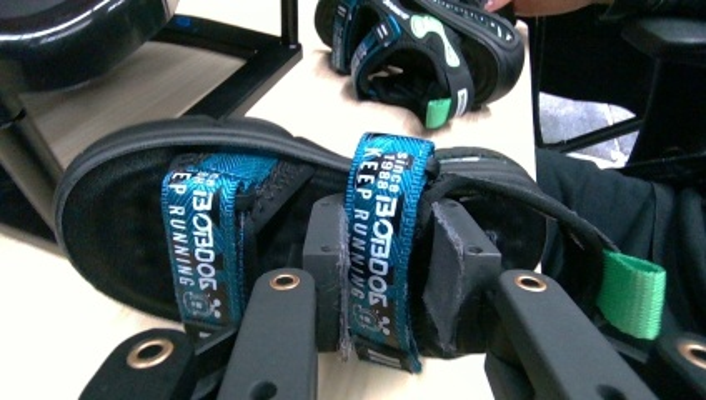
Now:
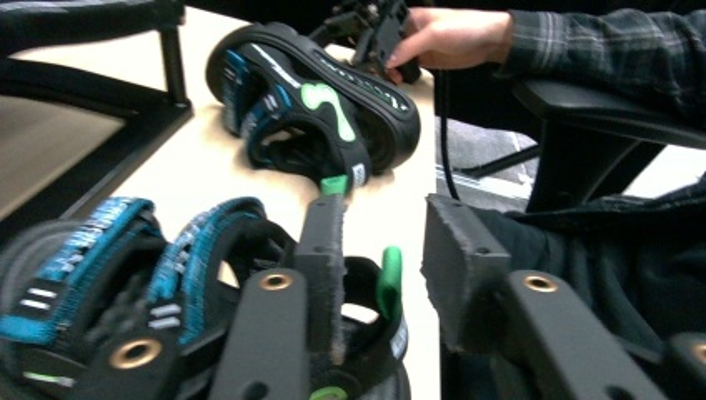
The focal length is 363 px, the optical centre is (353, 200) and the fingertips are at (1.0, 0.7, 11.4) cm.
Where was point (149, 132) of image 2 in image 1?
[269, 67]
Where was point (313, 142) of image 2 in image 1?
[414, 77]
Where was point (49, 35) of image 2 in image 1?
out of view
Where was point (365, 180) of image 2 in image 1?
[464, 111]
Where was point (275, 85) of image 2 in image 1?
[385, 17]
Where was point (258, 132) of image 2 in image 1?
[368, 61]
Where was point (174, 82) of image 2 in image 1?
[288, 26]
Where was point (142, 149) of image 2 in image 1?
[266, 80]
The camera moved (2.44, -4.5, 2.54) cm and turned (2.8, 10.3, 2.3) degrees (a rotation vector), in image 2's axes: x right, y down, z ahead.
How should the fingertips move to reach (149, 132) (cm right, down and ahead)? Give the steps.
Match in image 1: (269, 67)
Lens distortion: small
Without the rotation = (269, 67) rotated by (-2.8, -10.3, -2.3) degrees = (193, 84)
Disparity in y = 84 − 132 = -48 px
Pixels from centre = 84 − 200 = -116 px
Depth = (focal length × move down − pixels from centre × move ahead) ÷ disparity = (363 × (-4.5) − (-116) × 2.54) ÷ (-48) = (-1633.5 − (-294.64)) ÷ (-48) = -1338.86 ÷ (-48) = 27.9 cm
Right of the camera ≈ -15.9 cm
Down from the camera ≈ -5.3 cm
From the fingertips = (right, down, depth) − fingertips = (-15.9, -5.3, 27.9) − (1.0, 0.7, 11.4) = (-16.9, -6.0, 16.5) cm
Would the fingertips close on that exact spot? no
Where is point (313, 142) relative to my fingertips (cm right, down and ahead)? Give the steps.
Match in image 1: (414, 77)
Lens distortion: small
Without the rotation = (414, 77) rotated by (-2.8, -10.3, -2.3) degrees = (343, 97)
Disparity in y = 97 − 142 = -45 px
Pixels from centre = 97 − 200 = -103 px
Depth = (focal length × move down − pixels from centre × move ahead) ÷ disparity = (363 × (-4.5) − (-103) × 2.54) ÷ (-45) = (-1633.5 − (-261.62)) ÷ (-45) = -1371.88 ÷ (-45) = 30.5 cm
Right of the camera = (x − centre x) × depth ÷ focal length = (313 − 353) × 30.5 ÷ 363 = -3.4 cm
Down from the camera = (y − centre y) × depth ÷ focal length = (142 − 200) × 30.5 ÷ 363 = -4.9 cm
From the fingertips = (right, down, depth) − fingertips = (-3.4, -4.9, 30.5) − (1.0, 0.7, 11.4) = (-4.4, -5.6, 19.1) cm
Would the fingertips close on that exact spot? no
